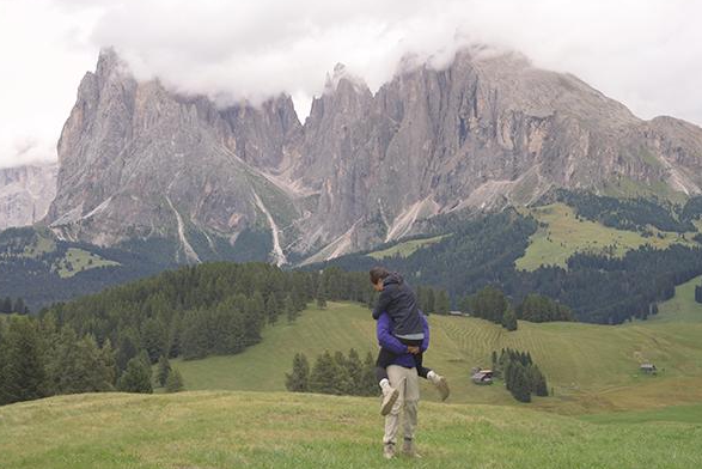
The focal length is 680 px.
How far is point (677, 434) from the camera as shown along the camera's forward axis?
1201 inches

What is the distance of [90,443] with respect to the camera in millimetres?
25783

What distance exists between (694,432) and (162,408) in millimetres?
28230

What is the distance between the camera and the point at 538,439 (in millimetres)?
29433

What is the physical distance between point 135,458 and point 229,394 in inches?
1148

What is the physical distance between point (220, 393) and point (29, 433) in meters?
19.5

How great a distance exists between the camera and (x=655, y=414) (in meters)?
58.0

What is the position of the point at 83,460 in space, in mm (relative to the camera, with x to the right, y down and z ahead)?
(-8184, 6900, 20614)

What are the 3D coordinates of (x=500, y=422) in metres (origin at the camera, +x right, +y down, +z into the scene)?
(7.64, 9.66, 34.96)

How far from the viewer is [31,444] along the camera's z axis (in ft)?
91.0

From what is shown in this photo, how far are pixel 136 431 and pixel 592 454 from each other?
1827 cm

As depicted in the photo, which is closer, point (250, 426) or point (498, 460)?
point (498, 460)

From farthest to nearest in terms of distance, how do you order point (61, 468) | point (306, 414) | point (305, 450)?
point (306, 414)
point (305, 450)
point (61, 468)

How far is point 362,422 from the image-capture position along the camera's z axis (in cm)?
3301

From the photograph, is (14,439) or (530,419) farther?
(530,419)

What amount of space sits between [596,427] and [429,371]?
20951 millimetres

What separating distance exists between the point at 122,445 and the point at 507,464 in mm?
13360

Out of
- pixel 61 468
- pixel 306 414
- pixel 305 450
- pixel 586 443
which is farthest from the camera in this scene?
pixel 306 414

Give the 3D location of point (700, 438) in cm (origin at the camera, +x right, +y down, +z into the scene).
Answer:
(1455, 852, 2866)

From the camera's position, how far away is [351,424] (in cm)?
3228

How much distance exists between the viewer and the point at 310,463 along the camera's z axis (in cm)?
2046

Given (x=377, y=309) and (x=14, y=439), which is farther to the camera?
(x=14, y=439)

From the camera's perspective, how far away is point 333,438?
26.6 metres
